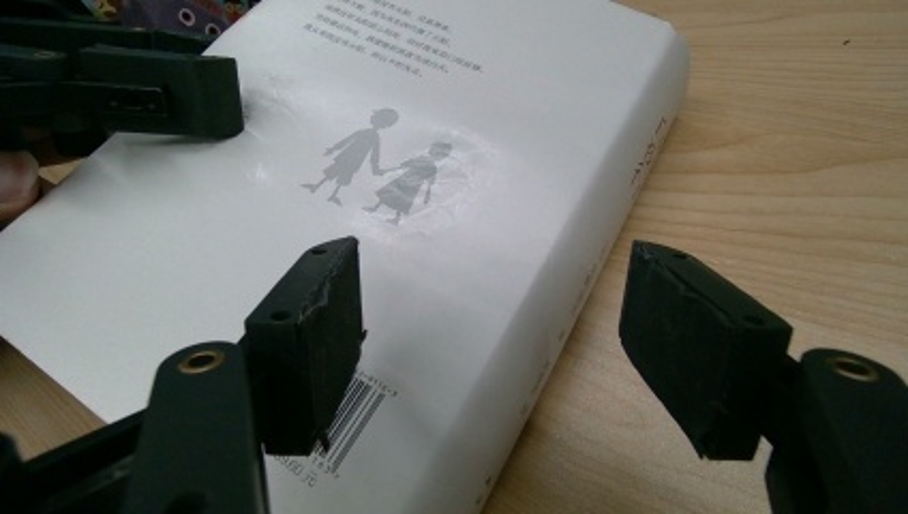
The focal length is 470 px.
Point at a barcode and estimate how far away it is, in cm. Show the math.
Pixel: (365, 397)
Opposite edges: (323, 457), (372, 384)
Apparent size = sqrt((372 - 323)^2 + (457 - 384)^2) = 88 px
Real size: about 1.8 cm
Distance from the camera = focal length * real size / apparent size = 470 * 1.8 / 88 = 9.6 cm
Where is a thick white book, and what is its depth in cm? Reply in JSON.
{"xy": [459, 123], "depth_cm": 15.4}
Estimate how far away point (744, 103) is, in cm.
20.1
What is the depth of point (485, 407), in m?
0.118
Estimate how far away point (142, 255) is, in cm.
14.1
